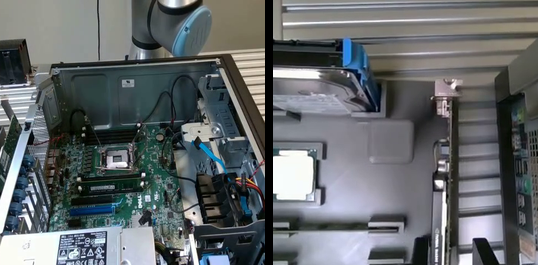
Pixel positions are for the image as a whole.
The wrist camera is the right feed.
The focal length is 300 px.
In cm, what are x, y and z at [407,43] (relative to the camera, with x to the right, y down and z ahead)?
(0.3, -10.2, 34.6)

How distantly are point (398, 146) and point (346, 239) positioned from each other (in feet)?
0.576

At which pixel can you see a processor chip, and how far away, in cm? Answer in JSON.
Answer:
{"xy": [293, 176], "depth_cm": 30.9}

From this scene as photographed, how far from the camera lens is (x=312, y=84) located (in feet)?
0.651

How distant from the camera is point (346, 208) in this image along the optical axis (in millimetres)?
321

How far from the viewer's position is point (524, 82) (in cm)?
25.0

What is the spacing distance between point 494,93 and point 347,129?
0.559 ft

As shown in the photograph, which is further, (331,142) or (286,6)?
(286,6)

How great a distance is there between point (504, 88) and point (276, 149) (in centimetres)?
24.1

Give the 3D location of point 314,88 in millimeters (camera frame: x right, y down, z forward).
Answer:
(-62, -30, 210)

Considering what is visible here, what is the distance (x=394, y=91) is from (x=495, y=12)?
0.155m

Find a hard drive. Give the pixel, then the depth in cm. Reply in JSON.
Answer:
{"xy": [300, 78], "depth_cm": 19.0}

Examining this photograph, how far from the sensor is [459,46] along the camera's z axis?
0.345m

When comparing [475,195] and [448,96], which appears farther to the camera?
[475,195]

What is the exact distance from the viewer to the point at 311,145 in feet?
1.037

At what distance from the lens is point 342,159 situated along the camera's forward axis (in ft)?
1.070

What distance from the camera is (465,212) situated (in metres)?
0.328

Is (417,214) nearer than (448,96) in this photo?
No

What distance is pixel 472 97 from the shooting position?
0.338 m
